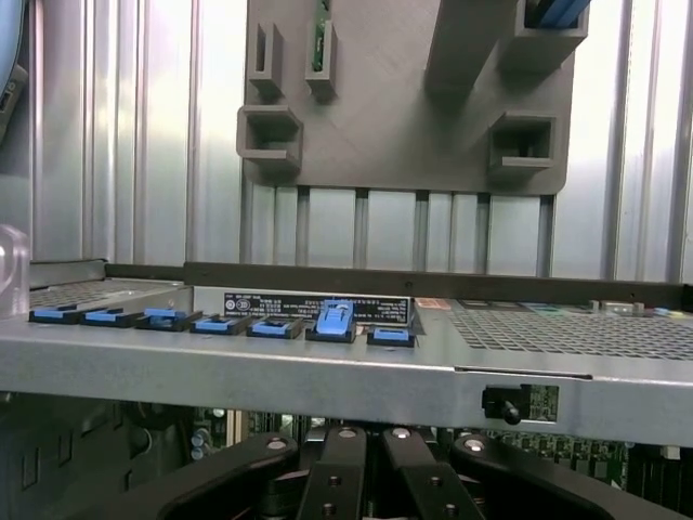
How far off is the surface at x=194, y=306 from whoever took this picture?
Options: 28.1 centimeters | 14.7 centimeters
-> 28.1 centimeters
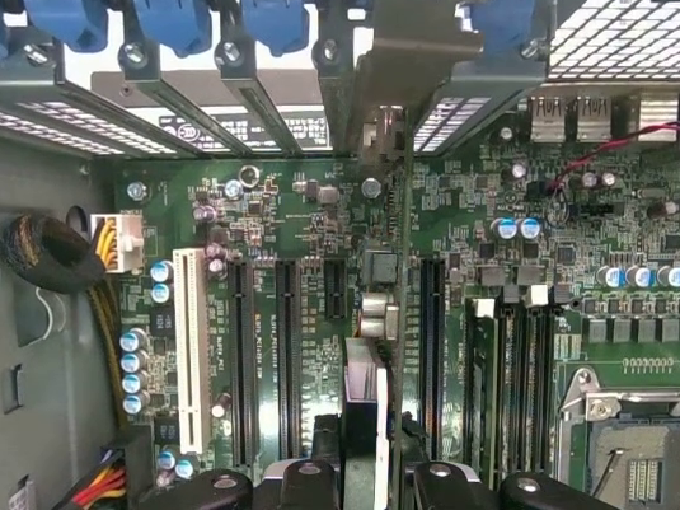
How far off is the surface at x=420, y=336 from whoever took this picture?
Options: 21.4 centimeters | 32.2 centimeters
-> 21.4 centimeters
